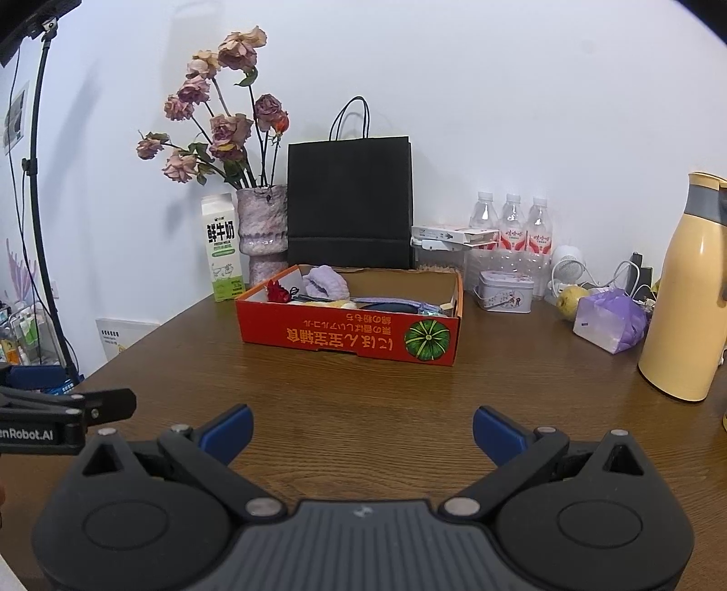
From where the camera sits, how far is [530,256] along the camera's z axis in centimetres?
63.4

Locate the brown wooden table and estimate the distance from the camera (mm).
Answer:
(364, 387), 396 mm

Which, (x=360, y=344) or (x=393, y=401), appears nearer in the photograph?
(x=393, y=401)

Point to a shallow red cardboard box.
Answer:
[350, 334]

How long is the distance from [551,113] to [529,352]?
533 mm

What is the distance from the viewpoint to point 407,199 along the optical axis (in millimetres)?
583

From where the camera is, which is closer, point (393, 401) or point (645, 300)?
point (393, 401)

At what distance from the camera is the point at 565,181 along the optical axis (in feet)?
1.954

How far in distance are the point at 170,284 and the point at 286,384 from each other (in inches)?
29.42

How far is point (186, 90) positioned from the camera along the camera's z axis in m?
0.428

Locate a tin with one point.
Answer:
(505, 291)

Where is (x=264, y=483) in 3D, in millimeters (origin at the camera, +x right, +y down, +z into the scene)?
(-84, 133, 257)

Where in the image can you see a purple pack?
[609,321]

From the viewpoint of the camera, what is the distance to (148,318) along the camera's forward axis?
0.992 meters

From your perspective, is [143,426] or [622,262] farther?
[622,262]

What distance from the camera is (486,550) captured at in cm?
4.3

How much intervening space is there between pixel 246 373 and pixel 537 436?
0.397 meters

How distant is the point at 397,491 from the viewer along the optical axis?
0.252 meters

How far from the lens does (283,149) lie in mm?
699

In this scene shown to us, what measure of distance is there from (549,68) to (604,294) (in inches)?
20.34

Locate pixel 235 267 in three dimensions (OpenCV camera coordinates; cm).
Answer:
(-27.9, -13.1, 68.8)
